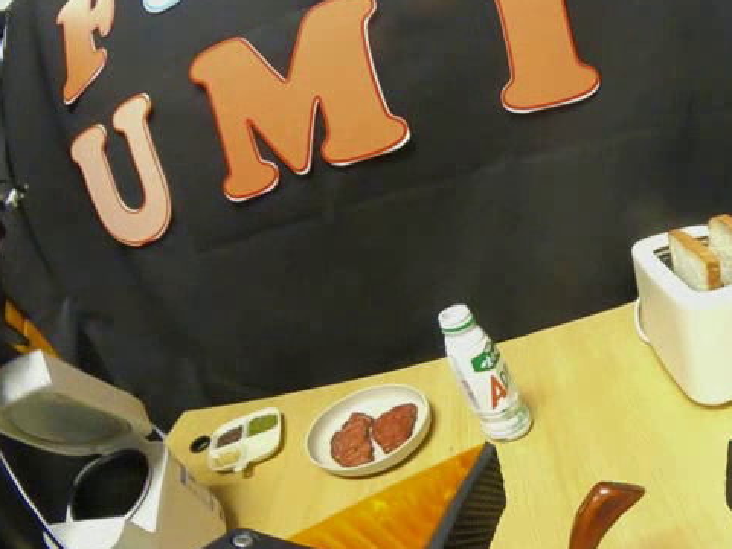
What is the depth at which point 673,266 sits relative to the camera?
0.49 meters

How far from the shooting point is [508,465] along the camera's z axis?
1.710ft

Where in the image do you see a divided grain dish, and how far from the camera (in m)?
[244,439], 0.842 m

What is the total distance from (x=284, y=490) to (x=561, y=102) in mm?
804

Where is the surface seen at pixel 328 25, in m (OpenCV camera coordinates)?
(-0.109, -0.457, 0.752)

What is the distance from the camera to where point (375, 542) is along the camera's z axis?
0.339 ft

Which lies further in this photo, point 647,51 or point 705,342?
point 647,51

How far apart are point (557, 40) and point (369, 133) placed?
0.35 m

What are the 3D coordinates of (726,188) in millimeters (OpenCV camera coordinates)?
(608, -169, 666)

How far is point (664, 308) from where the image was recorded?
0.46 m

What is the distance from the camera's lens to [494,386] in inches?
21.24

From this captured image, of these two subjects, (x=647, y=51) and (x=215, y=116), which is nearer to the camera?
(x=647, y=51)

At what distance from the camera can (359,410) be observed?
2.540 feet

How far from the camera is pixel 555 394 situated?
603 mm

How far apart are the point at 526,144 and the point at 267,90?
0.47m

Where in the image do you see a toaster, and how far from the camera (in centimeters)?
(709, 334), 38.7 centimeters

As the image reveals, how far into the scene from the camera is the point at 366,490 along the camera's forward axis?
597mm

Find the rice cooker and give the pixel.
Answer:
(115,507)

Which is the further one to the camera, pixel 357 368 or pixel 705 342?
pixel 357 368

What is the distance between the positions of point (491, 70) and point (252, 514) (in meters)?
0.85

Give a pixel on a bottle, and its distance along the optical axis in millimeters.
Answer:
[485, 374], 535 millimeters
